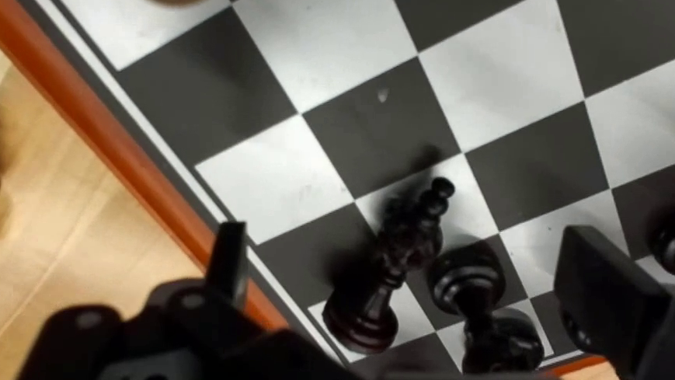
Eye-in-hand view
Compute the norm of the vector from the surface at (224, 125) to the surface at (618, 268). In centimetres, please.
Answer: About 11.3 centimetres apart.
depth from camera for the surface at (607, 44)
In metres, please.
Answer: 0.167 metres.
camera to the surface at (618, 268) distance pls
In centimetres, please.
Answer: Depth: 13.7 centimetres.
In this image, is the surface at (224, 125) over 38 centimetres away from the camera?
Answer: No
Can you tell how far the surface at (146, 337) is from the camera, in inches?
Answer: Maybe 4.3 inches.
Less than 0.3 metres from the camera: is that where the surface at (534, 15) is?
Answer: Yes
